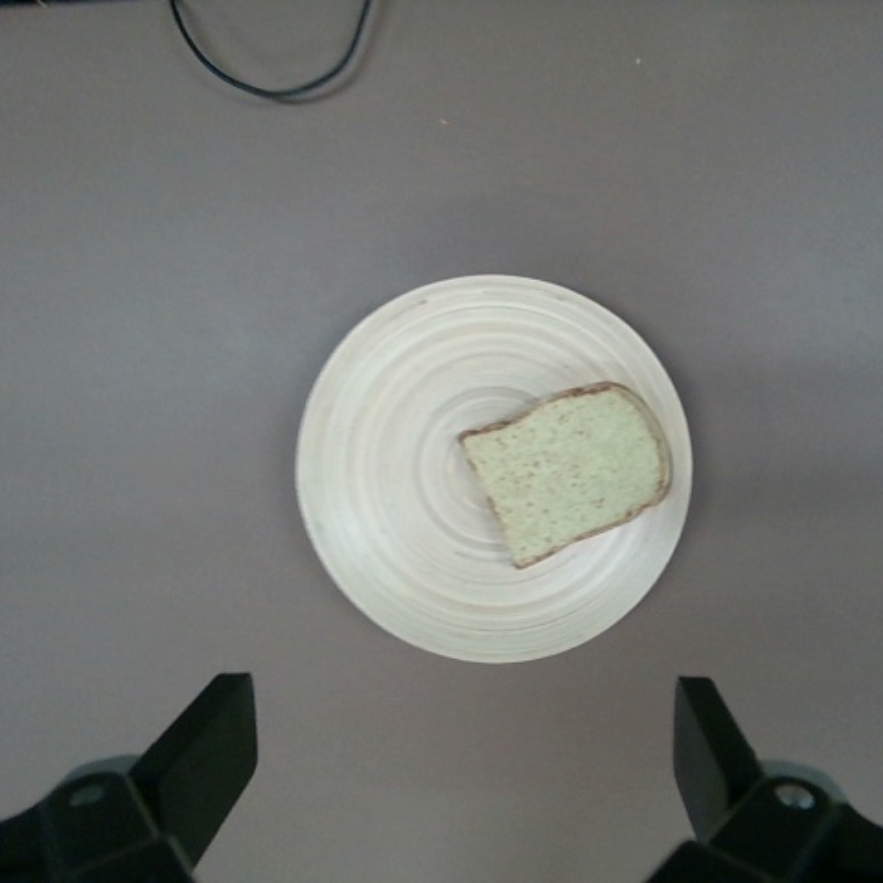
How close are the fingertips to the plate at column 394, row 477, distance-wise (centimetres)? -> 41.5 centimetres away.
You're looking through the wrist camera. How would you move to aim straight at the toast at column 569, row 471 (centimetres)? -> You'd go 5.5 centimetres right and 1.1 centimetres up.
How far past the fingertips, in the pointing direction, is the toast at column 569, row 471 (centimetres)? -> Still 38.5 centimetres.
